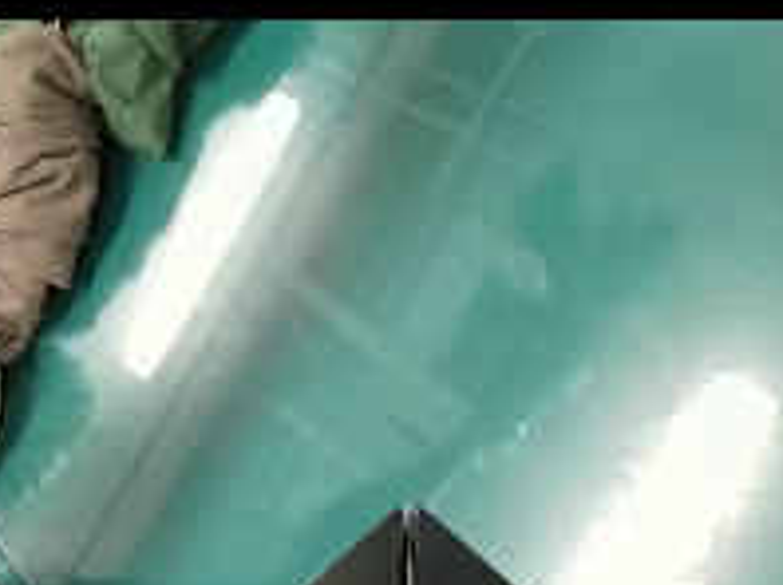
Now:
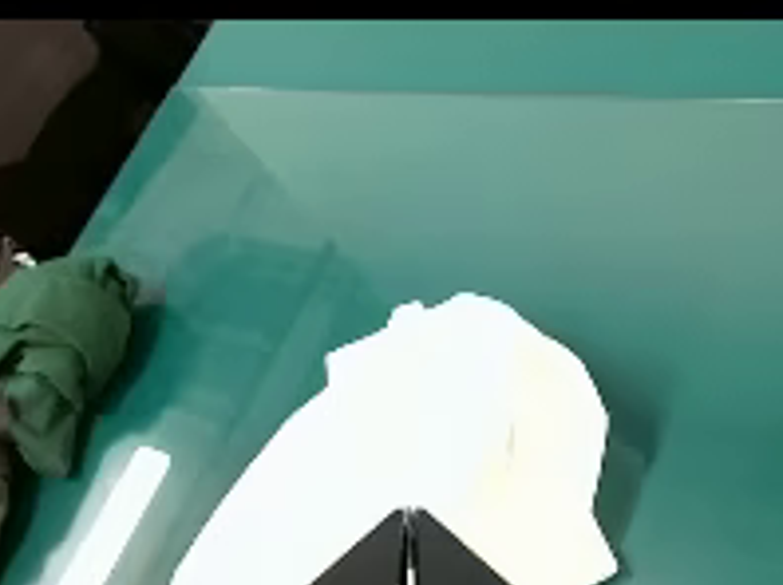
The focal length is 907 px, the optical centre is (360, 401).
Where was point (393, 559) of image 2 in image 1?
on the gripper
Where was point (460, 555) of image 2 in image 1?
on the gripper
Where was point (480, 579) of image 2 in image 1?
on the gripper
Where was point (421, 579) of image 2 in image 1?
on the gripper
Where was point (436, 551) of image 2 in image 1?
on the gripper
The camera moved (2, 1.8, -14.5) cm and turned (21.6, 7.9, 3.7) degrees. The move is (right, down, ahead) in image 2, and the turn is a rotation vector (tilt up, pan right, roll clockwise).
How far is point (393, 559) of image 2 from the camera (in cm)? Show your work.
Same point in image 1: it moves with the camera, so can't triangulate
Depth ≈ 14.3 cm
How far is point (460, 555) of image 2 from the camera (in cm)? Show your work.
Same point in image 1: it moves with the camera, so can't triangulate
Depth ≈ 14.6 cm
